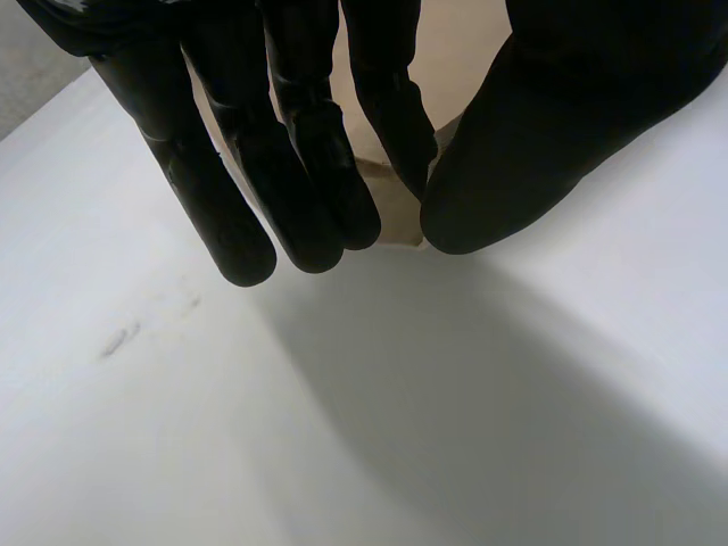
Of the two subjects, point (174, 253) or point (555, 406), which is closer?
point (555, 406)

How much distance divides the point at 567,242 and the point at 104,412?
0.738ft

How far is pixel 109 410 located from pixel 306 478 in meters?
0.12

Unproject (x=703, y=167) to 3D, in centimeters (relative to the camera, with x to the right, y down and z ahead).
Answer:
(13.1, -4.2, 17.2)

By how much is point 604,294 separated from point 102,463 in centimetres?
22.2

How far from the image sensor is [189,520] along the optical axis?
16.8 centimetres

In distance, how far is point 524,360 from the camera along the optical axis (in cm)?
15.6

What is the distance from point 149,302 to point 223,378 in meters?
0.08

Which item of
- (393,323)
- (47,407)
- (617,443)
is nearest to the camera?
(617,443)

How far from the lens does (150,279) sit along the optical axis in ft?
0.86

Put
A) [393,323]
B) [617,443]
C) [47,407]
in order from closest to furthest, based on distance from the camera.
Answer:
[617,443] < [393,323] < [47,407]

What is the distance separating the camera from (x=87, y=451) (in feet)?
0.68

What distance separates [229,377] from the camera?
19.6cm

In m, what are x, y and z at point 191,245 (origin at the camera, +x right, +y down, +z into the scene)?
(-0.103, -0.019, 0.264)

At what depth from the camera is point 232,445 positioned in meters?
0.18

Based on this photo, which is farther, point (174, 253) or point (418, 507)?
point (174, 253)

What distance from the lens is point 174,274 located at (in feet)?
0.83

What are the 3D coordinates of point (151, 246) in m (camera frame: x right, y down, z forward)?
(-0.136, -0.019, 0.283)

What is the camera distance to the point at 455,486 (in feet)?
0.47

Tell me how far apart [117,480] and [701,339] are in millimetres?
231

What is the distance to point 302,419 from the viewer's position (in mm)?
172

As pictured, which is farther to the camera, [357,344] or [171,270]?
[171,270]
